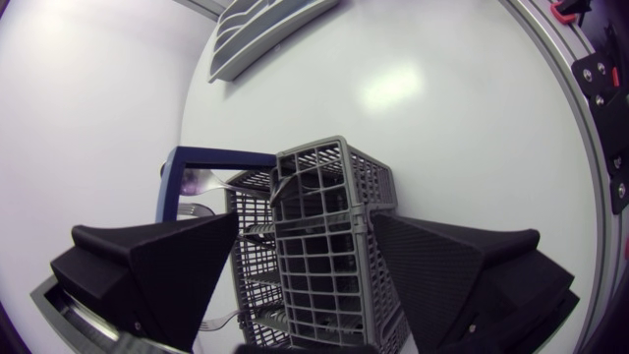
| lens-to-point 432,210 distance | 204 millimetres |
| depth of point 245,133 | 430 millimetres |
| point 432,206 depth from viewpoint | 204 millimetres |
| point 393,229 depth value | 85 millimetres |
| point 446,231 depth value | 56 millimetres |
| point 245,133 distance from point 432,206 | 355 millimetres |
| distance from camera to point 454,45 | 204 millimetres |
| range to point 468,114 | 191 millimetres |
